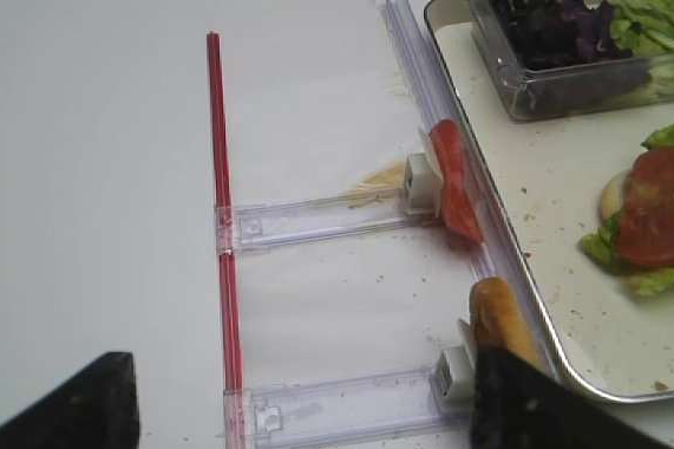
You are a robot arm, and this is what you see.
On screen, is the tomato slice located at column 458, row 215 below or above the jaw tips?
Above
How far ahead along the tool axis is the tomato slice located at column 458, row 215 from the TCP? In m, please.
Around 0.240 meters
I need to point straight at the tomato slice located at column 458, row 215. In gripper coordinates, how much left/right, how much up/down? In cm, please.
9.9 centimeters right, 3.8 centimeters down
